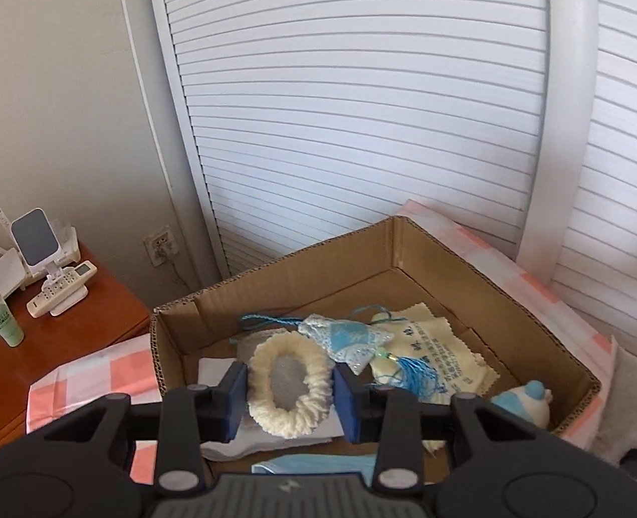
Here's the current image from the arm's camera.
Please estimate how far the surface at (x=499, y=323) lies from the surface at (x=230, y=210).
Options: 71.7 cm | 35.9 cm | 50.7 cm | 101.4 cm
71.7 cm
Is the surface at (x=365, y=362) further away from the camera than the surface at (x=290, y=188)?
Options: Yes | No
No
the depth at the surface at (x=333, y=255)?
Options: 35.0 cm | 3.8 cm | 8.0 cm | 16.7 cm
35.0 cm
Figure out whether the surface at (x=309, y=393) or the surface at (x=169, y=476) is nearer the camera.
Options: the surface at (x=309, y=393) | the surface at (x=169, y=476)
the surface at (x=169, y=476)
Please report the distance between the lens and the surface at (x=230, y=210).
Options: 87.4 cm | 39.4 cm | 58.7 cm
87.4 cm
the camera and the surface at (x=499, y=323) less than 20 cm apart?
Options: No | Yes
No
